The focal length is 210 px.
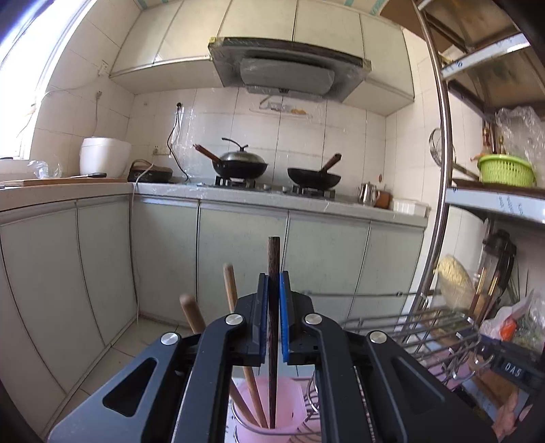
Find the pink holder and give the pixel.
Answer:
(293, 409)

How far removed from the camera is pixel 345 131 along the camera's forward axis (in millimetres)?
1380

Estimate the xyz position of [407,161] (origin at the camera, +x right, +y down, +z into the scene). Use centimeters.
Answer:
(88.3, -41.4, 113.0)

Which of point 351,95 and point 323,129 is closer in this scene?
point 351,95

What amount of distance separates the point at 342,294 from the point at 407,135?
3.618 ft

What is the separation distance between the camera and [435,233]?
463 mm

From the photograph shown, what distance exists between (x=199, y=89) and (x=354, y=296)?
1727 millimetres

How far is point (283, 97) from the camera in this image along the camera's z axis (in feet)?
4.339

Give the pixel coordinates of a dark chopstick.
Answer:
(273, 259)

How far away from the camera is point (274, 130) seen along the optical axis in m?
1.366

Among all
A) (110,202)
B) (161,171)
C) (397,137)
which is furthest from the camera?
(397,137)

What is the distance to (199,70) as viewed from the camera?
1010mm

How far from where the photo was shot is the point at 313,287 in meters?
0.964

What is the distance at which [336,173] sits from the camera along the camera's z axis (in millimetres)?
1432

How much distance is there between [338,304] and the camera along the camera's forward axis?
3.251 feet

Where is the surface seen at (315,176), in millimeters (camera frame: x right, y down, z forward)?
(224, -252, 1052)

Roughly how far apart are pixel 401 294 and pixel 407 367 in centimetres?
122.2

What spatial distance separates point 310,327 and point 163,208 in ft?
3.120

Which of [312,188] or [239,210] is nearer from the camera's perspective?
[239,210]
